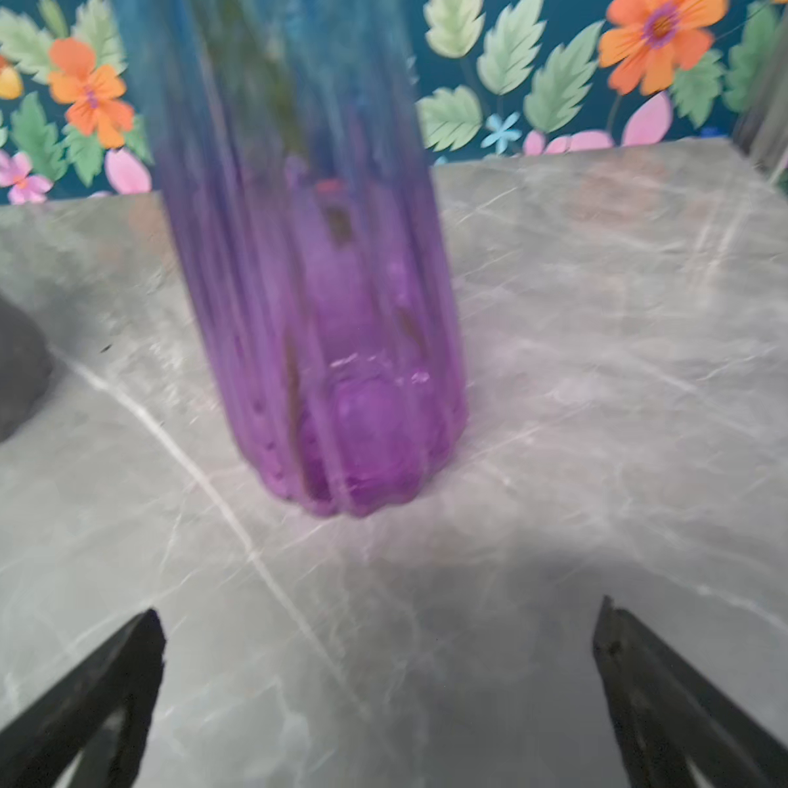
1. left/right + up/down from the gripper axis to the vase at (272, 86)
It's 23 mm left and 100 mm up in the gripper's frame.
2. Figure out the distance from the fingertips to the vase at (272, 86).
116 mm, roughly.
